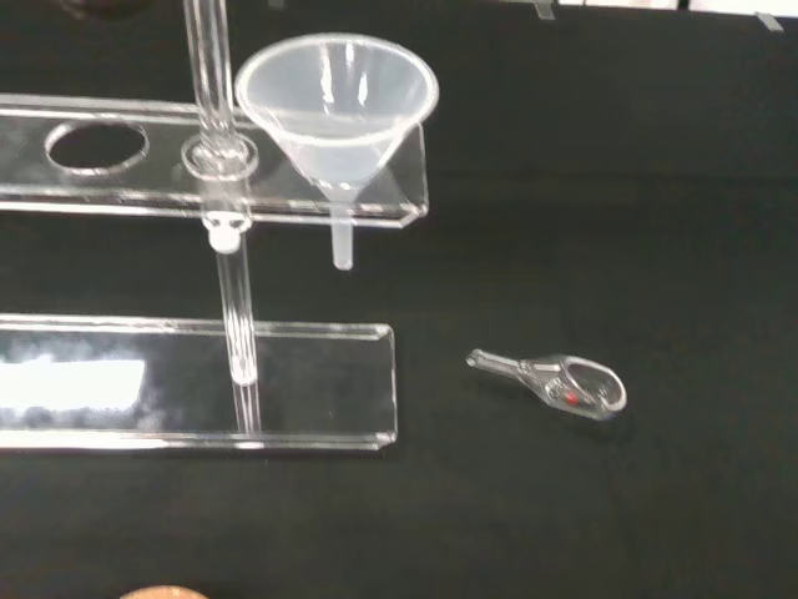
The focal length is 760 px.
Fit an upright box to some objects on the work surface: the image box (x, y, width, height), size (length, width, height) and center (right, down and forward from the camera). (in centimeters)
small clear glass scoop: [466, 349, 161, 72]; [10.5, 3.0, 2.3]; [9.9, 5.4, 51.3] cm

